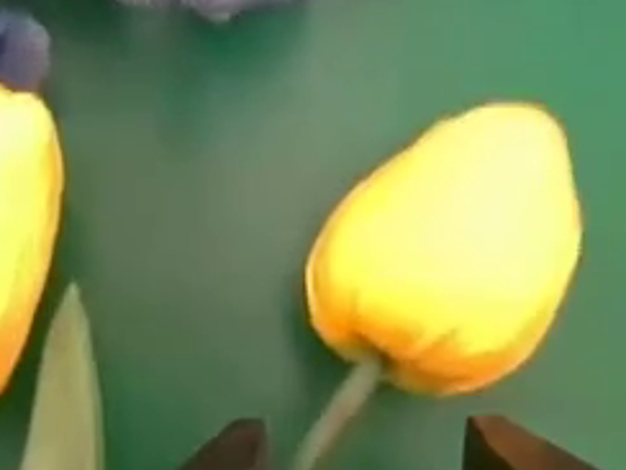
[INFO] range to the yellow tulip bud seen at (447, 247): 12.1cm.
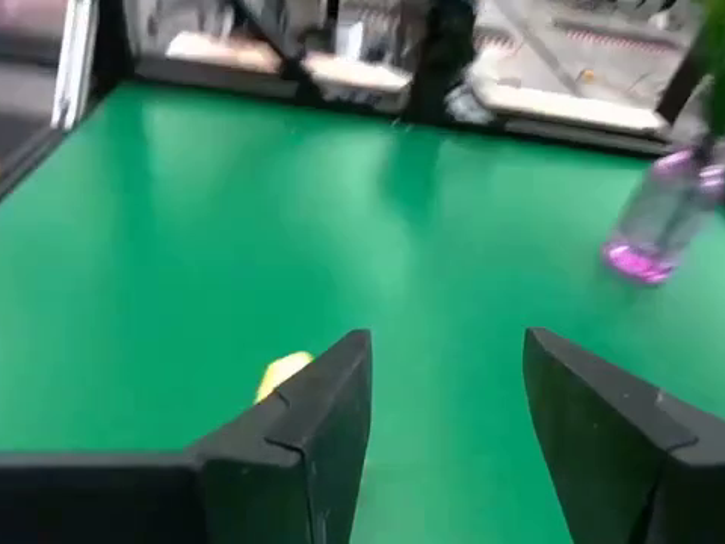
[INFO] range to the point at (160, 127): 52.8cm.
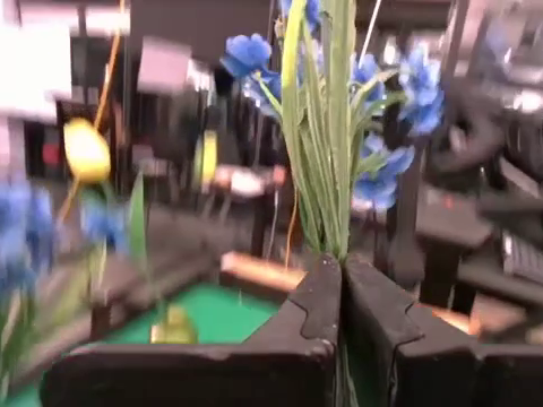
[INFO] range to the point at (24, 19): 338.4cm.
